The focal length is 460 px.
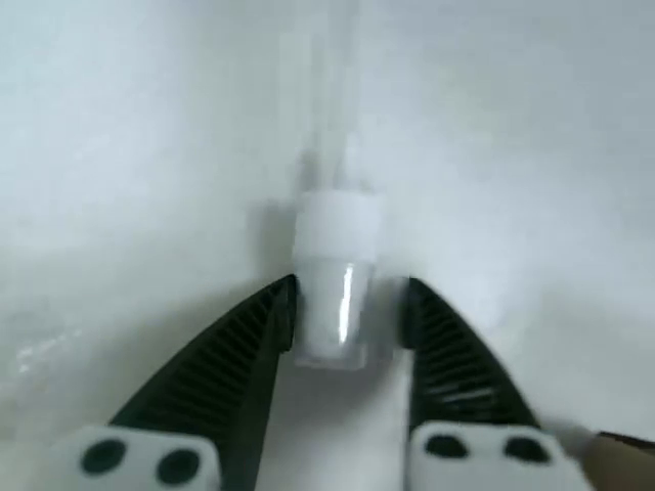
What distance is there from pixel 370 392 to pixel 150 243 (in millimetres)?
86

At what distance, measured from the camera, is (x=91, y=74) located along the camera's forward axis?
15.7cm

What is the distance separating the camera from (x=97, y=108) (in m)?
0.155

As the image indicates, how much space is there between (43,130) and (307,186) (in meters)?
0.089

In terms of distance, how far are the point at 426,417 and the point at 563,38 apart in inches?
5.93

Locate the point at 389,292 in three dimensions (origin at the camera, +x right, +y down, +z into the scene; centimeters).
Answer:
(1.8, 1.5, 15.2)

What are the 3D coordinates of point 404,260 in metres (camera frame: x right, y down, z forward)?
(0.023, 0.005, 0.153)

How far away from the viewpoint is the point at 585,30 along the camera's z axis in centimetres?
17.1

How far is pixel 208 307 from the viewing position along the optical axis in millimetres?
149

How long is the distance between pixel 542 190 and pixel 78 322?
0.158 m

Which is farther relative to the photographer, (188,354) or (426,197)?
(426,197)

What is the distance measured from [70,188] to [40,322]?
43mm

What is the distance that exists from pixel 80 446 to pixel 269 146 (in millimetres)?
107

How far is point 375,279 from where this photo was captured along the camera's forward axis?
6.02 inches

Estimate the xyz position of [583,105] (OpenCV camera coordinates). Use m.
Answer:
(0.088, -0.050, 0.165)

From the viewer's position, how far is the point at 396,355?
0.151 m

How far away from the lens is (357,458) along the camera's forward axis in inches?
5.76

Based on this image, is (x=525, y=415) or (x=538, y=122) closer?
(x=525, y=415)

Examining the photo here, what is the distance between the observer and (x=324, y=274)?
0.435ft

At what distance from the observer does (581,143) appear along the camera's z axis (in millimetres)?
162

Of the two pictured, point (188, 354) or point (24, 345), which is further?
point (24, 345)
